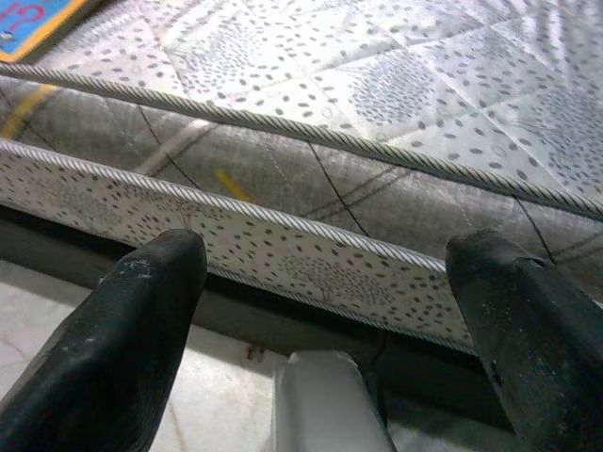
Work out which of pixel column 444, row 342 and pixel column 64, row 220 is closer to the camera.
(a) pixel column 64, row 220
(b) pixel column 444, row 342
(b) pixel column 444, row 342

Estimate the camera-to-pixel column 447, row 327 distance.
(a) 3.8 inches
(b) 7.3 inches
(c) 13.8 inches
(c) 13.8 inches

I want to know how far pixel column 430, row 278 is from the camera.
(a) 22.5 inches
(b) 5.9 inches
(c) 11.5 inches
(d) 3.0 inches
(c) 11.5 inches

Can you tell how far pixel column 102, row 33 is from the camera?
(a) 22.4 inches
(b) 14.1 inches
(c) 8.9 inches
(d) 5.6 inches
(b) 14.1 inches

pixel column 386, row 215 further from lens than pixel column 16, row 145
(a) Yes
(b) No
(b) No

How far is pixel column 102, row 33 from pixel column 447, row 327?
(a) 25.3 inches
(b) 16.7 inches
(b) 16.7 inches

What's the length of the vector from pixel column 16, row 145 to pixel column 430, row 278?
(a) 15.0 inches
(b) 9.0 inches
(a) 15.0 inches

